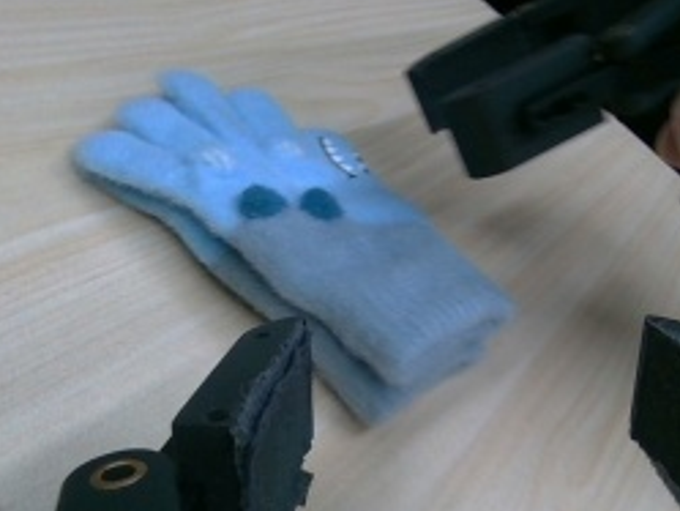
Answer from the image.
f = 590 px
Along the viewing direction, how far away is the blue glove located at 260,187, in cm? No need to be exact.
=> 17 centimeters
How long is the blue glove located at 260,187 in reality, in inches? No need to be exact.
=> 5 inches
